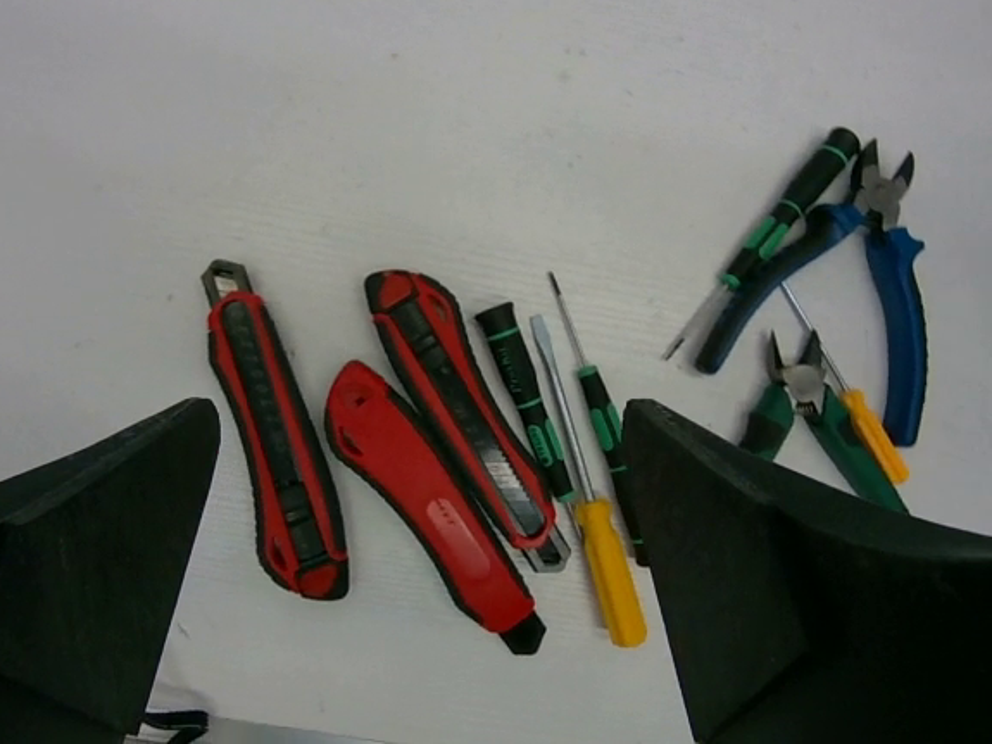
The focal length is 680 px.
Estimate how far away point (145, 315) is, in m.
0.305
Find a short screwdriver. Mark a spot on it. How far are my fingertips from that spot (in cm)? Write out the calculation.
Where the fingertips would meet: pixel (417, 413), depth: about 14.9 cm
Short screwdriver: pixel (841, 147), depth: about 33.1 cm
Ahead = object depth - fingertip depth = 33.1 - 14.9 = 18.2 cm
Right of the fingertips: about 20.3 cm
Down from the fingertips: about -11.1 cm
Straight-line distance = sqrt(ahead^2 + right^2 + down^2) = sqrt(18.2^2 + 20.3^2 + (-11.1)^2) = 29.4 cm
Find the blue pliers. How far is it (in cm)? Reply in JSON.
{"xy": [872, 208], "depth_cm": 33.0}
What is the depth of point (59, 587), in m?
0.090
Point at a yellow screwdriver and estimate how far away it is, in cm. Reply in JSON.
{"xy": [866, 425], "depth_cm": 32.9}
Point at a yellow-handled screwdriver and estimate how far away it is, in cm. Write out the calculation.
Position in the image: (606, 558)
Opposite edges: (536, 316), (632, 645)
Apparent size = sqrt((632 - 536)^2 + (645 - 316)^2) = 343 px
Actual size: about 15.8 cm
Distance from the camera = focal length * actual size / apparent size = 680 * 15.8 / 343 = 31.3 cm
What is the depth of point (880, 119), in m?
0.352
